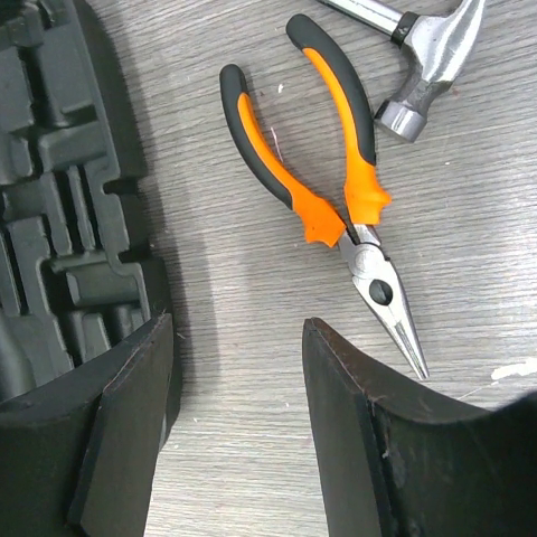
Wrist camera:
**Which way should I jog the tool to line it up with the hammer at (x=435, y=44), left or right?**
right

**sideways offset the pliers at (x=376, y=279) vs gripper
(Unit: metres) Round it. Just the number. Positive means right.**
+0.06

**Would the hammer at (x=435, y=44) remain out ahead of the end effector after it moves 0.2 m forward? Answer yes or no.**
no

**Quick one: depth of the pliers at (x=376, y=279) in metres? Round it. Just the number.**
0.19

